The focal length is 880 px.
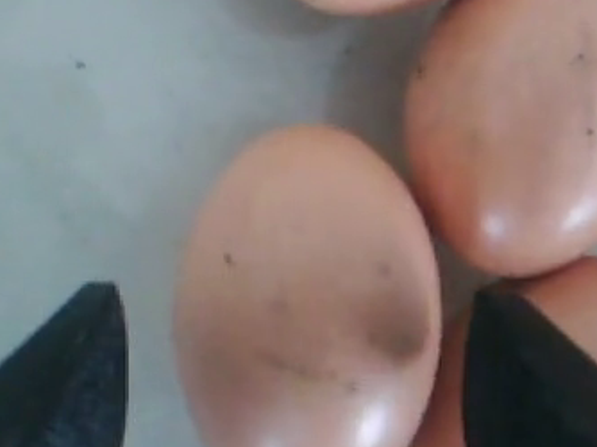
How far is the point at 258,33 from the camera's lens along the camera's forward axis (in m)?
0.161

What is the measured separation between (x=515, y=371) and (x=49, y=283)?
8.8 cm

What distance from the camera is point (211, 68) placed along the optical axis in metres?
0.160

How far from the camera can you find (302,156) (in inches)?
4.93

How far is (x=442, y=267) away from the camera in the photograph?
165 mm

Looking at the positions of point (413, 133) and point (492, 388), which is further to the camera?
point (413, 133)

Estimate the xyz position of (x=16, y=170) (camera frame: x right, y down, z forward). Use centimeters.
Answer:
(-4.9, -0.9, 15.3)

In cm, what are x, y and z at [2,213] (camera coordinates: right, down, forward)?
(-5.1, -0.2, 15.3)

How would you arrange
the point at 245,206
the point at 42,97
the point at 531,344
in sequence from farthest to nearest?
1. the point at 42,97
2. the point at 245,206
3. the point at 531,344

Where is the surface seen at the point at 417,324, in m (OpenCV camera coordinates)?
(0.016, 0.013, 0.120)

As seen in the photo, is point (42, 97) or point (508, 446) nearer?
point (508, 446)

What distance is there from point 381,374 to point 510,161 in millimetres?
38

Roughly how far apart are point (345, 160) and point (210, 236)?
22mm

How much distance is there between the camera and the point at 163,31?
157mm

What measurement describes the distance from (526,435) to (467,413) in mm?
23

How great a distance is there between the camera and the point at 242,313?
0.118 m

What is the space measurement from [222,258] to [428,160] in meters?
0.039

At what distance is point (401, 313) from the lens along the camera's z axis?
0.391ft

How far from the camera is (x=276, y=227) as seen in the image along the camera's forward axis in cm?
11.9

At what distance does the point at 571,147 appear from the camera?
0.129 meters

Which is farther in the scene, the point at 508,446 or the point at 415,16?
the point at 415,16

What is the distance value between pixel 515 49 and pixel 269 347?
5.6cm

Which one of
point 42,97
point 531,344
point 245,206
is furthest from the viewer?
point 42,97
